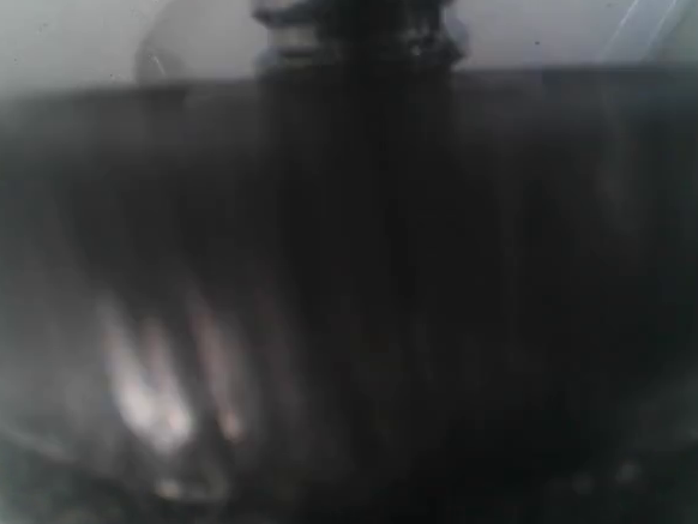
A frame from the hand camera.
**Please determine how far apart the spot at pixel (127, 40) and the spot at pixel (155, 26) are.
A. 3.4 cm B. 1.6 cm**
B

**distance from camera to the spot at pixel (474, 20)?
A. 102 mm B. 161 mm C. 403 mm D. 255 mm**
D

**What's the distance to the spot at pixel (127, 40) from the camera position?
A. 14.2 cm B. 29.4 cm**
B

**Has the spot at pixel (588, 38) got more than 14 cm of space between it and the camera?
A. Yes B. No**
A

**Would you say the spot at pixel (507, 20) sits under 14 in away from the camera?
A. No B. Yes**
B

